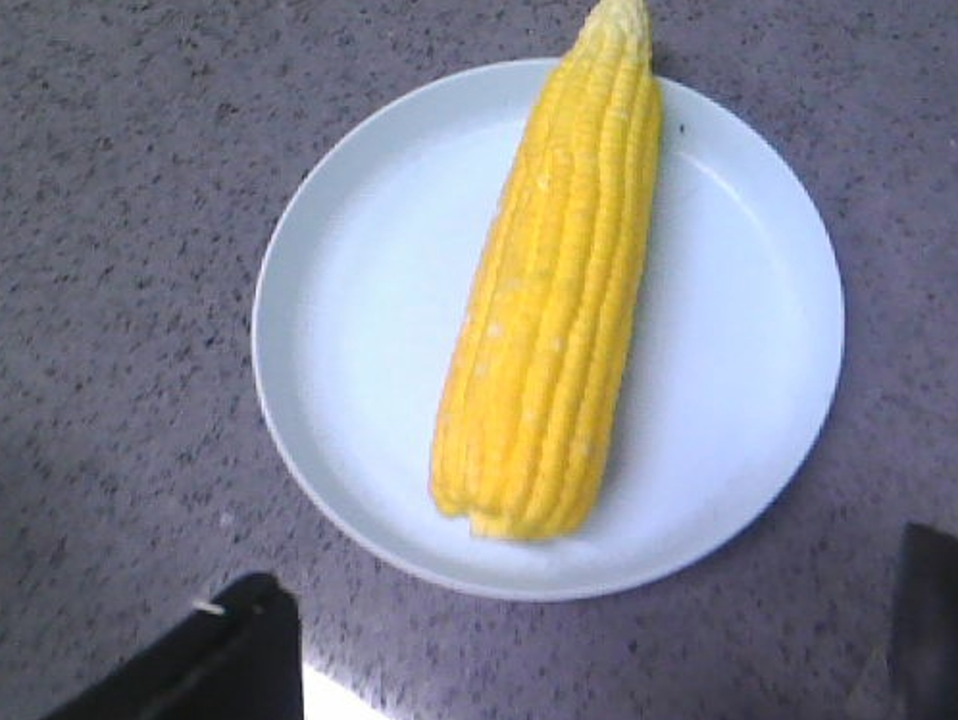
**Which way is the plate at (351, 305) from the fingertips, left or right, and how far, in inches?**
For the plate at (351, 305): 3.3 inches left.

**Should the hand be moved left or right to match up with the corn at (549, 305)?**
I'm going with left.

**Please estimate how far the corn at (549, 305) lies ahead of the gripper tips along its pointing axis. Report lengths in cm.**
16.0 centimetres.

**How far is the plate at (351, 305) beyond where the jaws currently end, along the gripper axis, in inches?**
8.2 inches more.

